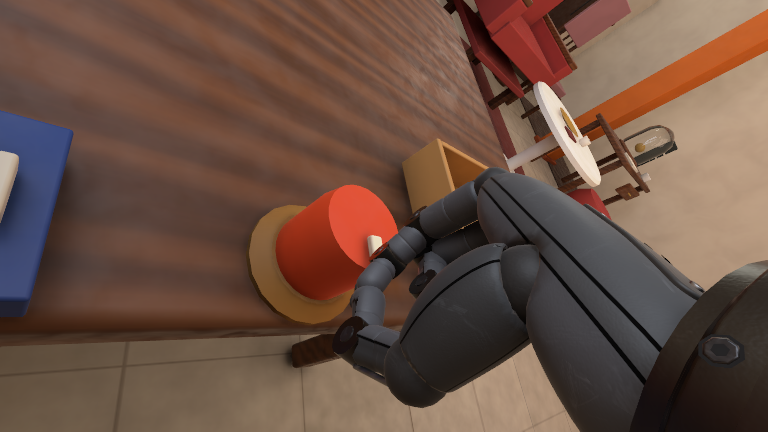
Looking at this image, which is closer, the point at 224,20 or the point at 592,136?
the point at 224,20

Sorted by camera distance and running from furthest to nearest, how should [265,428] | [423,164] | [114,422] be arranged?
[265,428] > [114,422] > [423,164]

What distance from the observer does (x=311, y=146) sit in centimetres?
35.1

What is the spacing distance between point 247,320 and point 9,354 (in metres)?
0.78

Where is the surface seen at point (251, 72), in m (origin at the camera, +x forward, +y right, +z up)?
(0.335, -0.126, 0.137)

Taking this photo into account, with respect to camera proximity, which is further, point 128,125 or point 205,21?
point 205,21

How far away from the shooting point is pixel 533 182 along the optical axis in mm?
100

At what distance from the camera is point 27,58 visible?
0.21 meters

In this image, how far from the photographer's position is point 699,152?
14.413 ft

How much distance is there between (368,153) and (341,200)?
0.19m

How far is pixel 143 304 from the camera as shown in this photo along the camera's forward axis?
0.647ft

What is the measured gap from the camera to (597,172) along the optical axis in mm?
2695

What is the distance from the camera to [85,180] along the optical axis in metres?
0.20

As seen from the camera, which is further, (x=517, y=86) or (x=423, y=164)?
(x=517, y=86)

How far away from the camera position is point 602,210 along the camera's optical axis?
12.017ft

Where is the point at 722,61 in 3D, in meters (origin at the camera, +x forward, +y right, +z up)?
(3.468, 3.341, 1.525)

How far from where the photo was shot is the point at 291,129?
34.1 centimetres

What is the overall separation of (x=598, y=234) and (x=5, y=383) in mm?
994

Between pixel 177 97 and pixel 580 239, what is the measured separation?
294 mm

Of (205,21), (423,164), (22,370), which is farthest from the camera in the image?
(22,370)

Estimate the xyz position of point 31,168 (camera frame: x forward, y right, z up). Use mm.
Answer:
(163, -164, 22)

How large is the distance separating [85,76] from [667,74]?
501.1 centimetres

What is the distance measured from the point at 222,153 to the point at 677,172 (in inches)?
227.40
